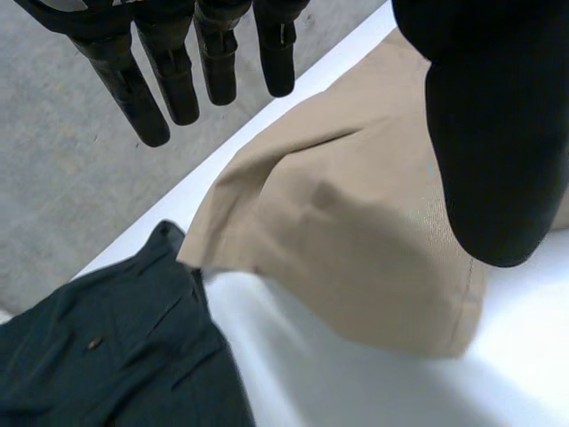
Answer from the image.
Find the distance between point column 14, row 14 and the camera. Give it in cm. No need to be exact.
50 centimetres.

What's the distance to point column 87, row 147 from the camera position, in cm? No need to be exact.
Estimated at 59 centimetres.

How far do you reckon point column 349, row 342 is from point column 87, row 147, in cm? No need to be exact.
It comes to 56 centimetres.

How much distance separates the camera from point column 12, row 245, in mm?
580 millimetres from the camera.

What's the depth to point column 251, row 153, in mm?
319 millimetres.

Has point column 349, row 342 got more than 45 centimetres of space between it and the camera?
no

